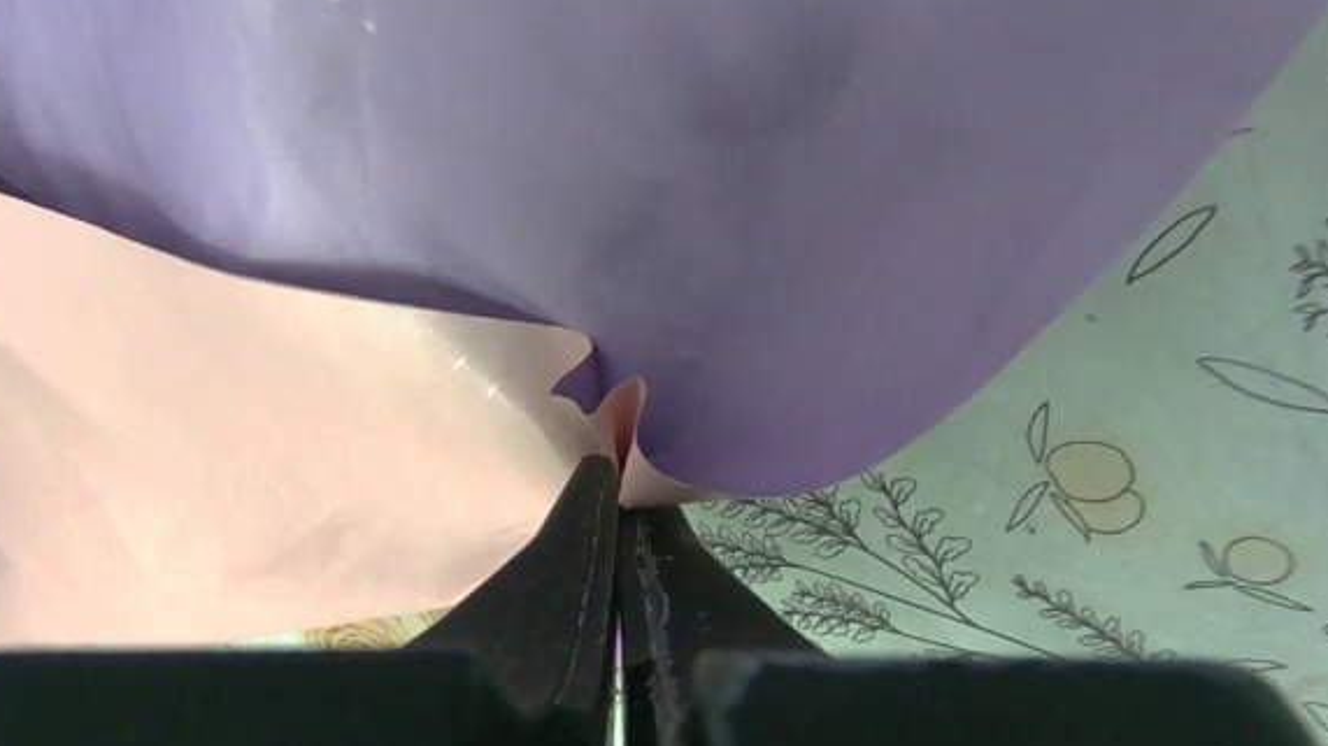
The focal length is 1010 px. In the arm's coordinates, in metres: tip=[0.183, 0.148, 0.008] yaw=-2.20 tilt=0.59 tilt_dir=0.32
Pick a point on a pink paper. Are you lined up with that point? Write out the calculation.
Pink paper: pixel (66, 431)
Spot straight below the gripper: (626, 481)
Offset right in the picture ≈ -0.130 m
Offset up in the picture ≈ -0.028 m, after correcting for the viewing angle (in raw pixels, the point is above the landing spot)
Picture right, in the arm's axes = (cos(yaw), sin(yaw)) = (cos(-2.20), sin(-2.20)) = (-0.589, -0.808)
Picture up, in the arm's axes = (-sin(yaw), cos(yaw)) = (0.808, -0.589)
Move = offset right × picture right + offset up × picture up = -0.130 × (-0.589, -0.808) + (-0.028) × (0.808, -0.589) = (0.054, 0.122) m
New position = tip + move = (0.183, 0.148) + (0.054, 0.122) = (0.237, 0.270) m
Distance to move = √(0.054² + 0.122²) = 0.133 m
Lined up (within 0.02 m)? 0.133 ≥ 0.02, so no
